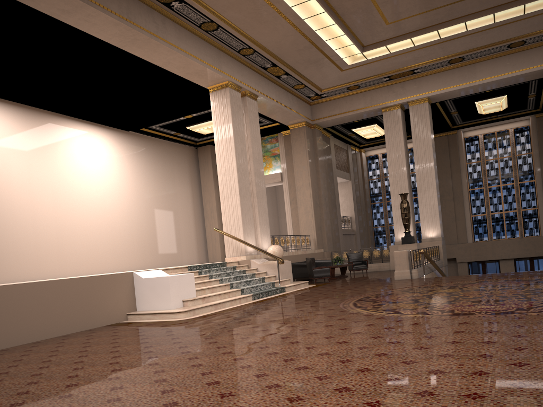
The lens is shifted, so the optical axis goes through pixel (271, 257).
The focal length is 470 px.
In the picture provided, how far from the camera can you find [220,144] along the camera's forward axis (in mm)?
14261

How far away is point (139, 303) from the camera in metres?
9.60

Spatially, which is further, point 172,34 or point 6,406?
point 172,34

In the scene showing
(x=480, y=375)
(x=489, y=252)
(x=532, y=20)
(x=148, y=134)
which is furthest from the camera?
(x=489, y=252)

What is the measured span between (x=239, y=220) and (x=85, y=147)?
644cm

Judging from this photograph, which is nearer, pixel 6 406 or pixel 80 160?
pixel 6 406

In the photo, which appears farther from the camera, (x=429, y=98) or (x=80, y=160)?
(x=429, y=98)

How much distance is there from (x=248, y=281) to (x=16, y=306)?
5912mm

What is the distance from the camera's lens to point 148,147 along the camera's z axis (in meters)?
19.0

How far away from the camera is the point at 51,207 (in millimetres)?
14771

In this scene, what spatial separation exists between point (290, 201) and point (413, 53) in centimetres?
755

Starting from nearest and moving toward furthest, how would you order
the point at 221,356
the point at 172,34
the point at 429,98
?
the point at 221,356, the point at 172,34, the point at 429,98

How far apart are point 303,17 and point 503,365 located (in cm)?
1161

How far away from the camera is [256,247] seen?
517 inches

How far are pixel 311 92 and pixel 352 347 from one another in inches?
606

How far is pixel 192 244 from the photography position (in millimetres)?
21023

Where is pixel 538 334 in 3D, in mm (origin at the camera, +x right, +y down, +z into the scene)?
(2574, 748, 4505)

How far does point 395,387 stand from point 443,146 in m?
22.8

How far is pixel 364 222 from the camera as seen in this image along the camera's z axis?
2516 centimetres

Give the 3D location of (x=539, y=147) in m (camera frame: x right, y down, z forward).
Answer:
(12.44, -5.12, 21.73)

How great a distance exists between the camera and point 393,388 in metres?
3.28

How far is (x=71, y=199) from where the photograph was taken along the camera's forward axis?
15476 millimetres

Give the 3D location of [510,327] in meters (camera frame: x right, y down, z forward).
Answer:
(2.54, 0.75, 4.96)
